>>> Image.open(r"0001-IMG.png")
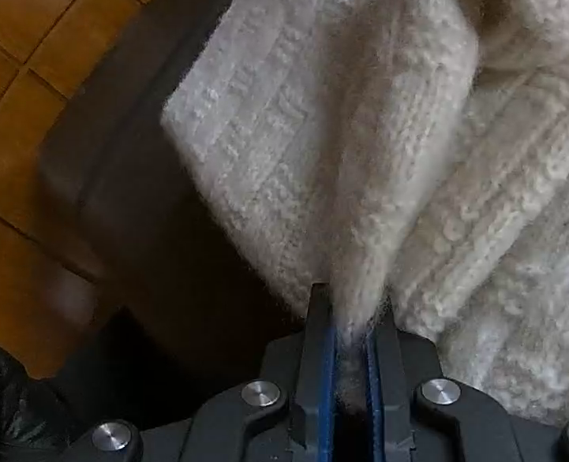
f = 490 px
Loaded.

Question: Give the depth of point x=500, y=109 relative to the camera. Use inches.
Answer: 4.4 inches

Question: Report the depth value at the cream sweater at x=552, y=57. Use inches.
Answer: 4.0 inches

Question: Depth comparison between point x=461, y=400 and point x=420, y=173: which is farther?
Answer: Point x=420, y=173

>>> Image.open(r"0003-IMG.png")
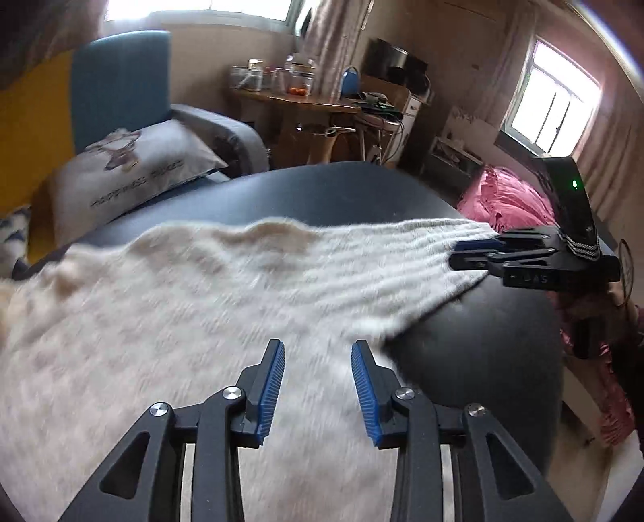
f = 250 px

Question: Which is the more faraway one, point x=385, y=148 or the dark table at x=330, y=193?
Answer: Point x=385, y=148

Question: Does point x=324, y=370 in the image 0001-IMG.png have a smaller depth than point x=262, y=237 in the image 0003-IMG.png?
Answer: Yes

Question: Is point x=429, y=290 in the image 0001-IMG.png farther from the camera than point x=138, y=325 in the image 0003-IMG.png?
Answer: No

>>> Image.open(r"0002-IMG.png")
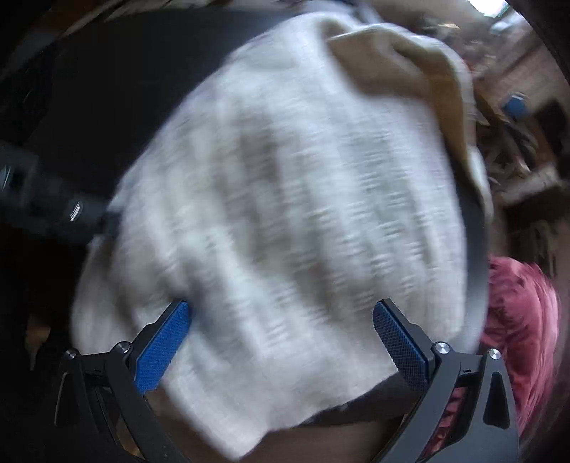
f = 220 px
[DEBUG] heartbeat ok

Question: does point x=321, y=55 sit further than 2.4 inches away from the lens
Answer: Yes

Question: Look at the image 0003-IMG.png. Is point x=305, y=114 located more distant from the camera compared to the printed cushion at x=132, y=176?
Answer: Yes

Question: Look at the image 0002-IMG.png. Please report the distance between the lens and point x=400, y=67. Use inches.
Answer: 5.5 inches

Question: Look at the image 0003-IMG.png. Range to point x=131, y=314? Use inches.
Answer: 5.7 inches

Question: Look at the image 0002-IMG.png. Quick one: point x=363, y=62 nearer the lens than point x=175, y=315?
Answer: No

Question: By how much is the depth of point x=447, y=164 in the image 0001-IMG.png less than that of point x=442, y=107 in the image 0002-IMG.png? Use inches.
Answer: 1.1 inches

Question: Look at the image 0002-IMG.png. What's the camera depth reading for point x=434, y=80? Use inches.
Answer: 5.3 inches

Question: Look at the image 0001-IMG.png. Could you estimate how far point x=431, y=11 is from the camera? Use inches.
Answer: 4.1 inches

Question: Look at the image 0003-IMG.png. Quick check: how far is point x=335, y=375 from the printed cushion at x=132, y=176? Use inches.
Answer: 25.6 inches

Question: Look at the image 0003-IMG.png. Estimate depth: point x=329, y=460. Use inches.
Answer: 4.4 inches

